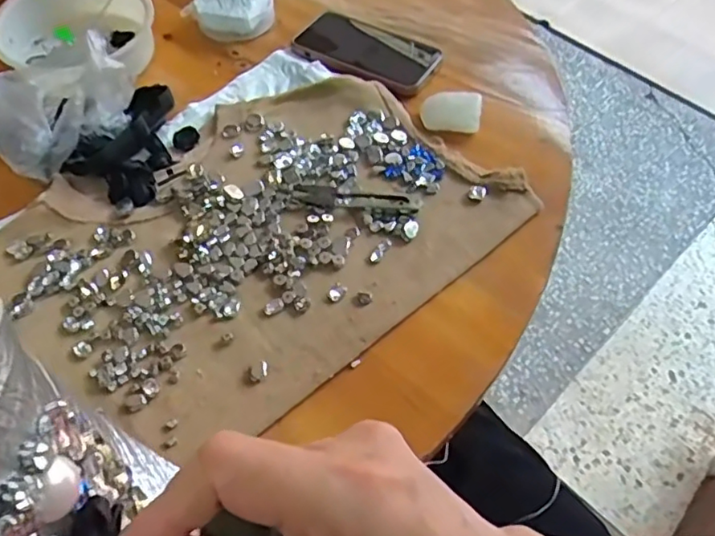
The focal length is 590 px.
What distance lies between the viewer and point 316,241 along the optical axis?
455mm

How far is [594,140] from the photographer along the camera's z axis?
1513 mm

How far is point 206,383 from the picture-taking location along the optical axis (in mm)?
396

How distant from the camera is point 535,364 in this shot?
46.90 inches

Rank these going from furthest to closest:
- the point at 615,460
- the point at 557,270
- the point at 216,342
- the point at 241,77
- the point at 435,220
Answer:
the point at 557,270
the point at 615,460
the point at 241,77
the point at 435,220
the point at 216,342

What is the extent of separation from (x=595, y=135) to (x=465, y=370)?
4.266ft

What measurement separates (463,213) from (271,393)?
0.680ft

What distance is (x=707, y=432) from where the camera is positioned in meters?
1.093

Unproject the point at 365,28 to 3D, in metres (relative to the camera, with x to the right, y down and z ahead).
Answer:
(0.008, -0.249, 0.615)

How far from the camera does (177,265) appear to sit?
44.5 cm

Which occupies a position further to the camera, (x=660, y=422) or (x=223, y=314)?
(x=660, y=422)

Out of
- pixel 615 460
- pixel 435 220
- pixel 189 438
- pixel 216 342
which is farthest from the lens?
pixel 615 460

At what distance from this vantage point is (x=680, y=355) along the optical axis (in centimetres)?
117.0

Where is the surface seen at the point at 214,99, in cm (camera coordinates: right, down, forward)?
(-13.5, -15.8, 55.6)

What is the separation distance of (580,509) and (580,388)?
2.329 ft

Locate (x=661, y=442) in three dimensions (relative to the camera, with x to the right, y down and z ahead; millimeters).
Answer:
(557, 320, 1084)

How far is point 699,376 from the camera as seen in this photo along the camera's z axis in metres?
1.144

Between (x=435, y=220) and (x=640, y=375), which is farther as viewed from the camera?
(x=640, y=375)

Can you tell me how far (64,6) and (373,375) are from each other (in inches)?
19.48

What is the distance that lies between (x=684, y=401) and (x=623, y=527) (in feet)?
0.907

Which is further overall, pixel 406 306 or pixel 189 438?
pixel 406 306

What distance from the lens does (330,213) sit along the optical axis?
47.2cm

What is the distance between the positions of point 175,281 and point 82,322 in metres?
0.070
